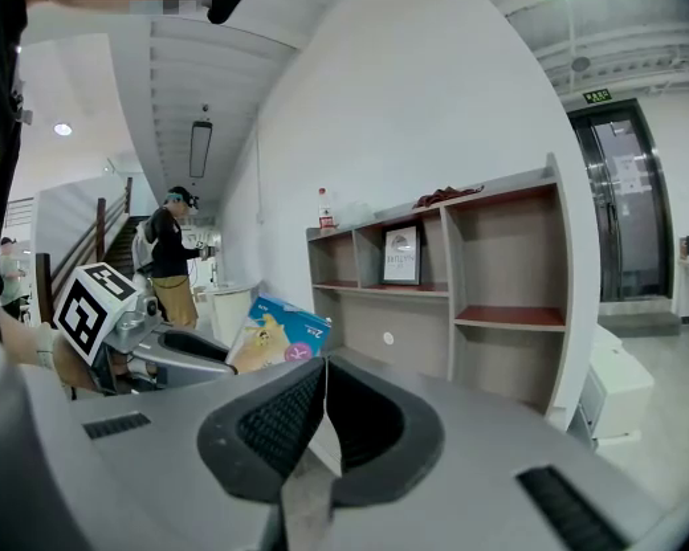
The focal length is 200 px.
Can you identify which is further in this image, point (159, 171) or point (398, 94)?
point (159, 171)

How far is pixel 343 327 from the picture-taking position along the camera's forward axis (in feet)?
3.30

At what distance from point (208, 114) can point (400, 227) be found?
2427 millimetres

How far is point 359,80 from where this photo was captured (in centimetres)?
67.9

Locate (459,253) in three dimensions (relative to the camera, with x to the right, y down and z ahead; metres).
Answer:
(0.306, -0.054, 0.502)

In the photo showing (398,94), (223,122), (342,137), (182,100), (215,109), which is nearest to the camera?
(398,94)

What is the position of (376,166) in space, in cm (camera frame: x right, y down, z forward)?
(13.4, -42.3, 71.7)

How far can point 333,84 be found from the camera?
80.3cm

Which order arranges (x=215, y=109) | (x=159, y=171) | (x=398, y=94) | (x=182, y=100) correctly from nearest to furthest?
(x=398, y=94) < (x=182, y=100) < (x=215, y=109) < (x=159, y=171)

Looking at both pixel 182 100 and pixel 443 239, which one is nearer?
pixel 443 239

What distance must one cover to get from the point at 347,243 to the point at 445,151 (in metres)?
0.53

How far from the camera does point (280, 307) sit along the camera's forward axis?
191 millimetres

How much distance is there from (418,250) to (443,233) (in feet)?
0.31

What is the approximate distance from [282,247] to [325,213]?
65.4cm

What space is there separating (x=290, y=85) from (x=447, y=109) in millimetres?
1340

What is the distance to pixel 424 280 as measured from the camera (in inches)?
25.88

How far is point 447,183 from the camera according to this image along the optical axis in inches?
21.29

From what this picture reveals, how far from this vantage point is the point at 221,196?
3348 millimetres

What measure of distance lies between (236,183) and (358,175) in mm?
2404

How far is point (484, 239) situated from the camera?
494 millimetres

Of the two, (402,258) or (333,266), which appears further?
(333,266)

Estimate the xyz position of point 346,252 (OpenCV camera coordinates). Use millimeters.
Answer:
(10, -106, 916)

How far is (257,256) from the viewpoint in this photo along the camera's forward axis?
1.89 meters
